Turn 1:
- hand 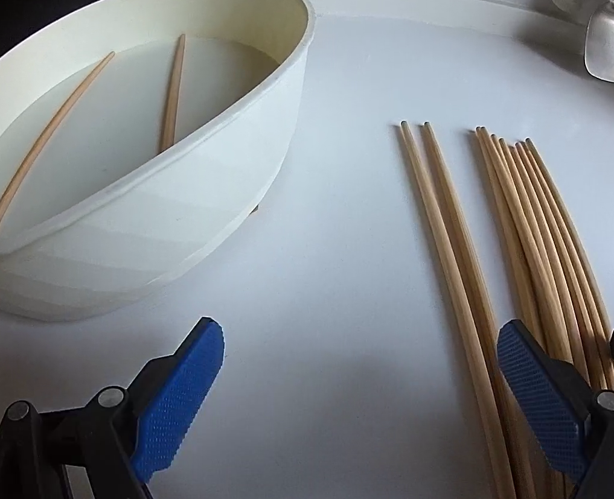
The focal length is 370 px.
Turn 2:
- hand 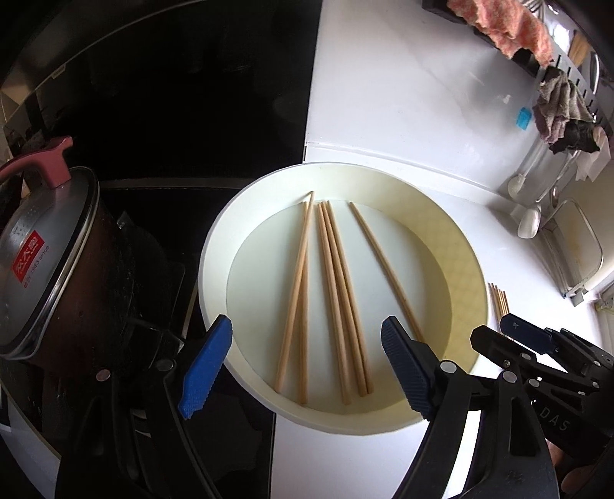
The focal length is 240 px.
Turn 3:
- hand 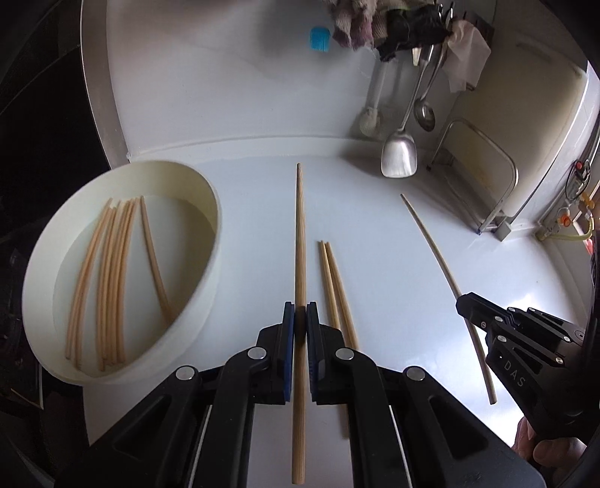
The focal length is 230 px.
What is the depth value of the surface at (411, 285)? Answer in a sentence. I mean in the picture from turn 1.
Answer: It's roughly 16.6 cm from the lens.
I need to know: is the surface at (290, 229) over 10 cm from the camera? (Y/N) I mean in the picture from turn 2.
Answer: Y
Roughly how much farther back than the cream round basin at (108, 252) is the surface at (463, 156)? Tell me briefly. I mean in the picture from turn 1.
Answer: About 10.0 cm further away.
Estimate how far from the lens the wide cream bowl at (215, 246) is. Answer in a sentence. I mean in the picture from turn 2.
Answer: The depth is 20.1 cm.
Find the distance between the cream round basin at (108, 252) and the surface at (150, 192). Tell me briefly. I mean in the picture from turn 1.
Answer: 2.7 cm
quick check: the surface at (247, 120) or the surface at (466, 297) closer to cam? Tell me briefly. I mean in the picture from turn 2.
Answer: The surface at (466, 297), by the look of it.
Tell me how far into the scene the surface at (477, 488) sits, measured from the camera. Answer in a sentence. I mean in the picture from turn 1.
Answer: It's roughly 11.2 cm from the lens.
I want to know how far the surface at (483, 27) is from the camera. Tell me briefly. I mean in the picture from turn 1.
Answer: 33.5 cm or so.
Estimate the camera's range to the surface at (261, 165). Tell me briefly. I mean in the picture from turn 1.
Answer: Somewhere near 15.6 cm.
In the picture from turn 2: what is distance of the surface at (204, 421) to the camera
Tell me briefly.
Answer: Estimated at 17.2 cm.
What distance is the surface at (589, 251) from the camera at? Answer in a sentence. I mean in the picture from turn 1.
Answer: It's roughly 16.8 cm from the lens.
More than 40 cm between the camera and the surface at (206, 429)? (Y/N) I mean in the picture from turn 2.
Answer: N
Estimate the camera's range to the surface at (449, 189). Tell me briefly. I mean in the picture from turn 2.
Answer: Around 40.7 cm.
